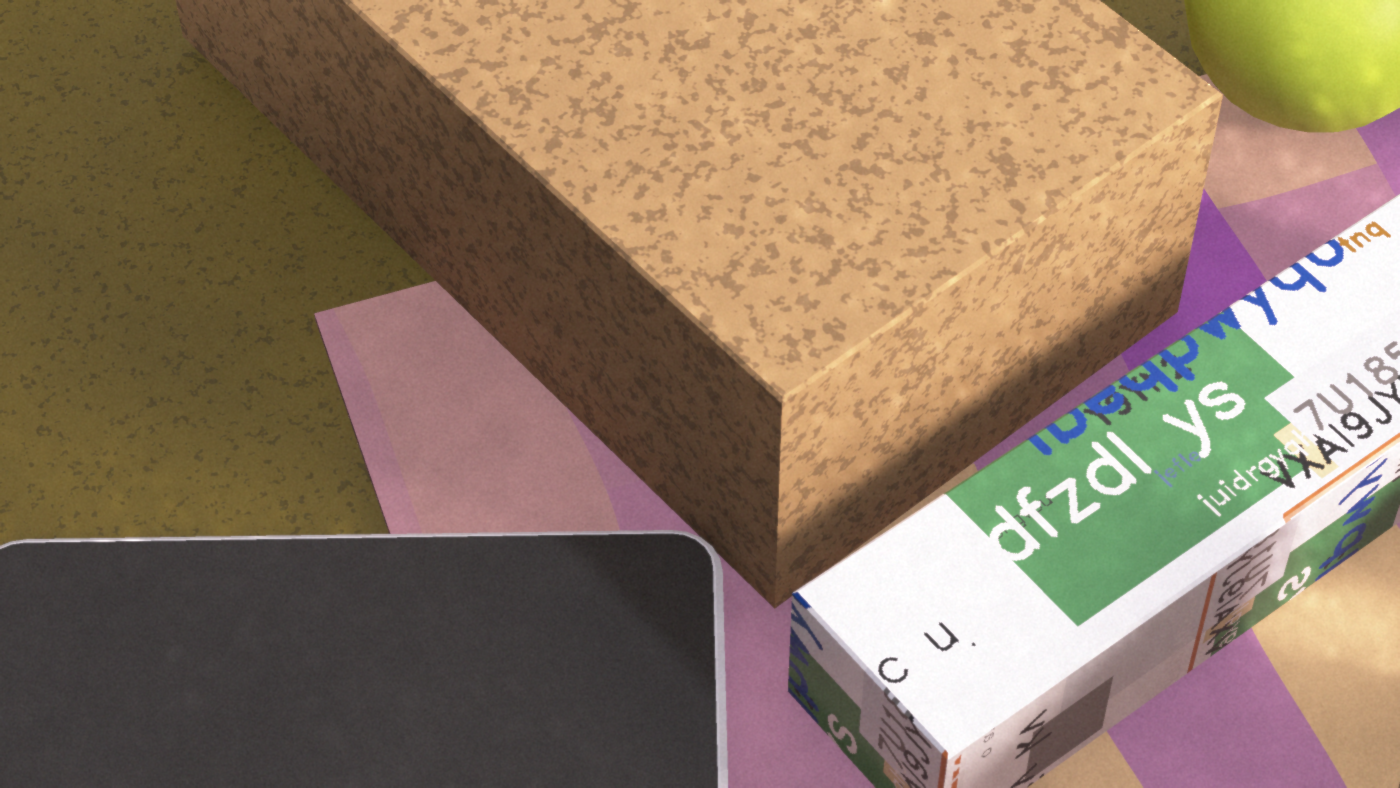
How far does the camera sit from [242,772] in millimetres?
585

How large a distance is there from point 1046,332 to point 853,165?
0.060m

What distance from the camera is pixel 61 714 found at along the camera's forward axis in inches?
23.33

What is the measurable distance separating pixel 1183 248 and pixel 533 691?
17.3cm

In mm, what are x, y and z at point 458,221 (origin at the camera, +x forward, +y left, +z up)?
(638, 52, 37)

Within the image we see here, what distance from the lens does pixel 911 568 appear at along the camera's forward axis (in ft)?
1.893

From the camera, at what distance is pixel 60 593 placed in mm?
610

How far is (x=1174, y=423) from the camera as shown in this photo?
1.962 feet

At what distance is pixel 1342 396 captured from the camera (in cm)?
60.2

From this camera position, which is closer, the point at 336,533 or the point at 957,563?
the point at 957,563

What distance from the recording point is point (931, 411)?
607 millimetres

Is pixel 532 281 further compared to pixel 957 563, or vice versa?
pixel 532 281

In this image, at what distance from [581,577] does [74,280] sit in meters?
0.148

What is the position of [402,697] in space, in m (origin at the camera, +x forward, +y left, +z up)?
(0.595, 0.060, -0.061)

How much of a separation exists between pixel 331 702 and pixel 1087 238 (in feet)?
0.593

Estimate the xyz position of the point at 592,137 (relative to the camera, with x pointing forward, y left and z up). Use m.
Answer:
(0.598, 0.022, 0.052)

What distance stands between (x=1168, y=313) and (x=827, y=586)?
130 mm

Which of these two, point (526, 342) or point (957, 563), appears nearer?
point (957, 563)

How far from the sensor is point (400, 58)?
2.015 feet

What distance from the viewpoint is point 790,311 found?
571 mm

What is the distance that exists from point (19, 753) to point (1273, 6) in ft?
1.033
